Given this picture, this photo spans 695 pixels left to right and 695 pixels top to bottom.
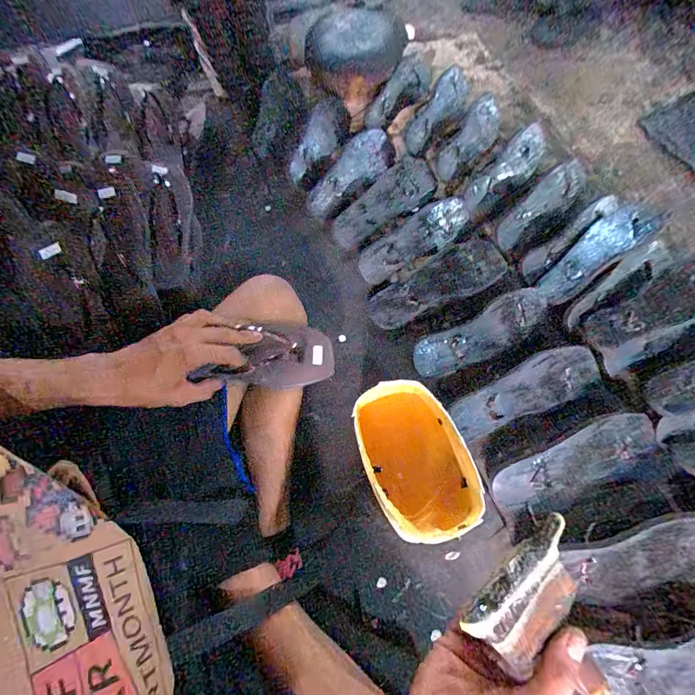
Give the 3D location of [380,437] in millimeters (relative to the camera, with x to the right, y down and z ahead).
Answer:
(44, 121, 525)

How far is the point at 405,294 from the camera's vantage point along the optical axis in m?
0.657

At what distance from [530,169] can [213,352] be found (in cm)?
70.0

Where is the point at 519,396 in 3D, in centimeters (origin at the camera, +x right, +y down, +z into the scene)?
(25.3, 7.2, 57.4)

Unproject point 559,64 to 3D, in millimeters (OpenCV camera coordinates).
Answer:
(488, -652, 898)

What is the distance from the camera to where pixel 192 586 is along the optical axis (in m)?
0.400

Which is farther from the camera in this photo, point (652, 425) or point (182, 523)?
point (652, 425)

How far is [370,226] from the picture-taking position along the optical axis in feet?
2.297

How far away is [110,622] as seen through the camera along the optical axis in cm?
29.4

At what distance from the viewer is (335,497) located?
540mm

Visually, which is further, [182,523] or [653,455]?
[653,455]

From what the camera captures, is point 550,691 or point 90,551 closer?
point 550,691

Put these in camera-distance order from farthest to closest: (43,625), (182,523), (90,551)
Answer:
1. (182,523)
2. (90,551)
3. (43,625)

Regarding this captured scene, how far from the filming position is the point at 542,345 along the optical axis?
624mm

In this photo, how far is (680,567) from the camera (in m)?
0.489

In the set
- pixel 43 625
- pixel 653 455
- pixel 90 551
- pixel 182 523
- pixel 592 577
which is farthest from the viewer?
pixel 653 455

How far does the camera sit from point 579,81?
88.7 cm

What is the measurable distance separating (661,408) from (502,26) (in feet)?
2.970

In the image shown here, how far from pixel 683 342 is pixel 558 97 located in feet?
2.034

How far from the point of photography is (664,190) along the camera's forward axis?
0.779 m

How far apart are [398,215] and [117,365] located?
526 millimetres

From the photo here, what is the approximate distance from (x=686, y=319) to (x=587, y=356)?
162 mm

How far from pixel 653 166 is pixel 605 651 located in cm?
87.3
